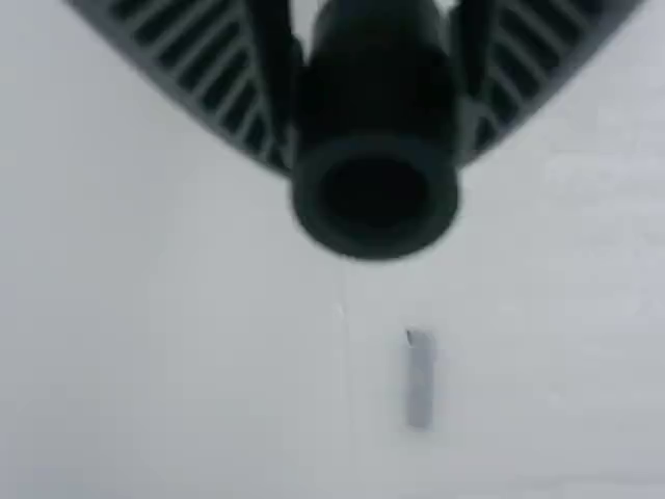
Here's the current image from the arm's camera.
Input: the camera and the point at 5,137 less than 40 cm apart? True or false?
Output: True
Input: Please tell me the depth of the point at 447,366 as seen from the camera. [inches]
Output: 9.9 in
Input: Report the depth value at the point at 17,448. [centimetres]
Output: 27.3 cm
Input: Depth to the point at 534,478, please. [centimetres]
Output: 25.4 cm
